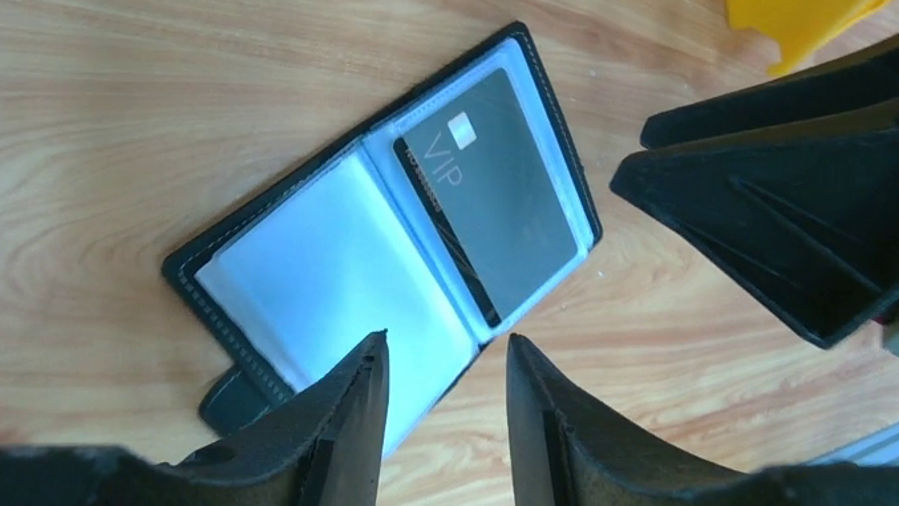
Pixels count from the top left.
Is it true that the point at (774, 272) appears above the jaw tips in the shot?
Yes.
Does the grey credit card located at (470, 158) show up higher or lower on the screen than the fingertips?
Higher.
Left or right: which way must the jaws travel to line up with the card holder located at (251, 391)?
Left.
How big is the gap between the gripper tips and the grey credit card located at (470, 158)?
8.4 centimeters.
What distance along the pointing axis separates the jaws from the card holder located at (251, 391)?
0.7 centimeters.
